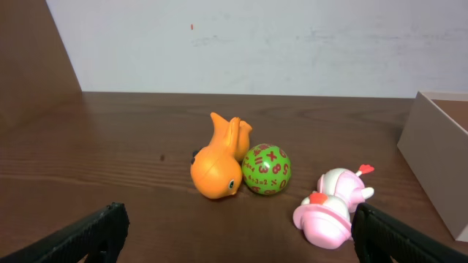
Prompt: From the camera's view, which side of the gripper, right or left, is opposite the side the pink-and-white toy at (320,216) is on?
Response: left

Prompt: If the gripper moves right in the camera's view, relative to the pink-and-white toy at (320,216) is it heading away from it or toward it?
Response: toward it

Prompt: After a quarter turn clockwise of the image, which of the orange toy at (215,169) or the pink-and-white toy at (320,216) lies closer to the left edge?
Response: the pink-and-white toy

